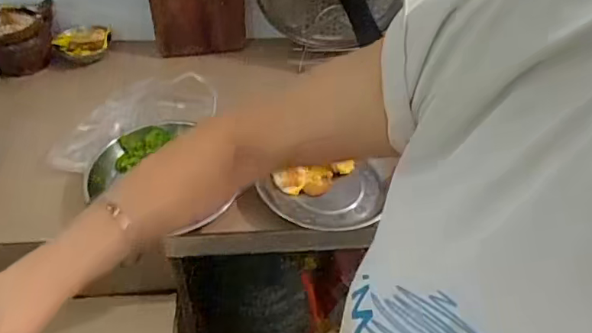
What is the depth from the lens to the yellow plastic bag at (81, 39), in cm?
98.4
